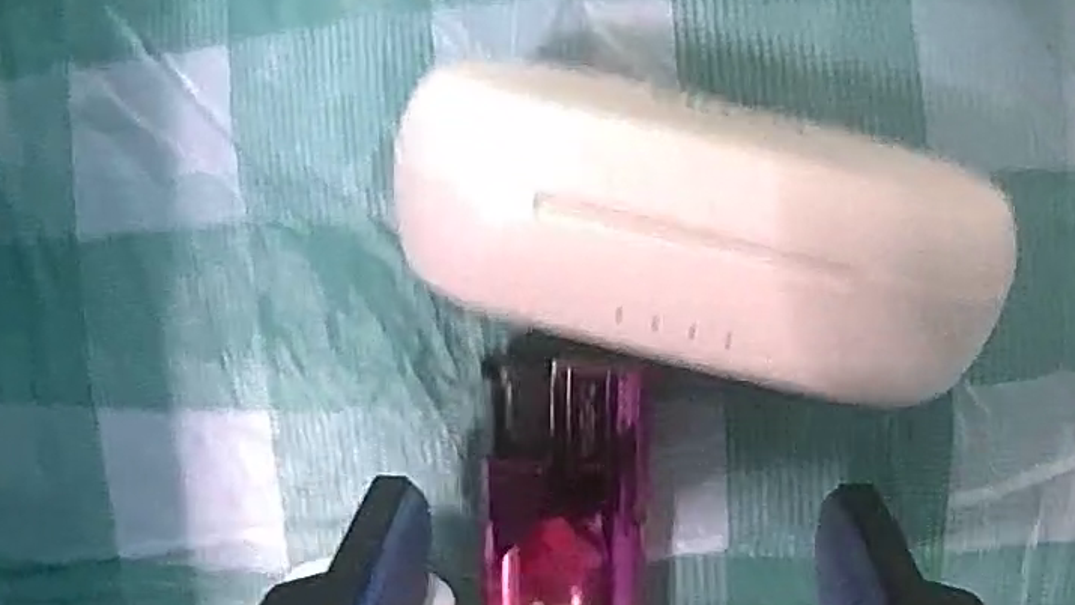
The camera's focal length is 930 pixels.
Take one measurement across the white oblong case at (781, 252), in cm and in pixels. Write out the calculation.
Real size: about 7.0 cm
Opposite edges: (394, 161), (1003, 305)
Apparent size = sqrt((1003 - 394)^2 + (305 - 161)^2) = 626 px
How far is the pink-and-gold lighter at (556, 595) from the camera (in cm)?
13.0
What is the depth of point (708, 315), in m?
0.10
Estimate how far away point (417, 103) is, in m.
0.10
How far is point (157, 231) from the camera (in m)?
0.14
